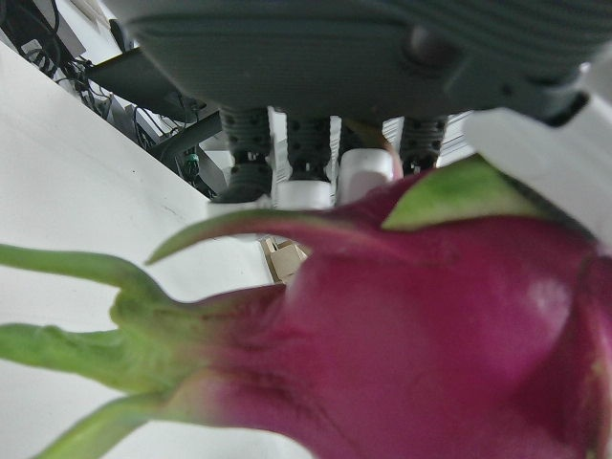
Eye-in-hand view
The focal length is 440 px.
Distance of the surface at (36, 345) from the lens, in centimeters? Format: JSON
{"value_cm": 15.7}
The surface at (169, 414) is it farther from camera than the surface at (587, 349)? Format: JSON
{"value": true}
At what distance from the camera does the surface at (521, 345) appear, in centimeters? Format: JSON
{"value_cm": 8.3}
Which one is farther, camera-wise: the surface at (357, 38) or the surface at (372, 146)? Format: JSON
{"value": "surface at (372, 146)"}
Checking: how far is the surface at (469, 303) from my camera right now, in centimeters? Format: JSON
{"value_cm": 8.6}
